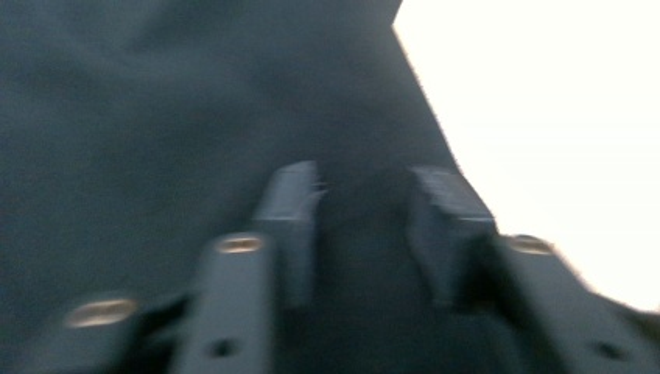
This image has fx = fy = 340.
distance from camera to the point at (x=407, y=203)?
105 mm
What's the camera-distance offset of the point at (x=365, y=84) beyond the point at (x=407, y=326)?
49 mm
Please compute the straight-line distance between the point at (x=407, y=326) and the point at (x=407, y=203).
36 mm
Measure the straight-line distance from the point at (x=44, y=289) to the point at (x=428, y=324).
110 mm
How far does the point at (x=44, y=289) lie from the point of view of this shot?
97 mm
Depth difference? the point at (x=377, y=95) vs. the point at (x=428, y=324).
45 mm
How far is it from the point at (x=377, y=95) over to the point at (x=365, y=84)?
8 mm
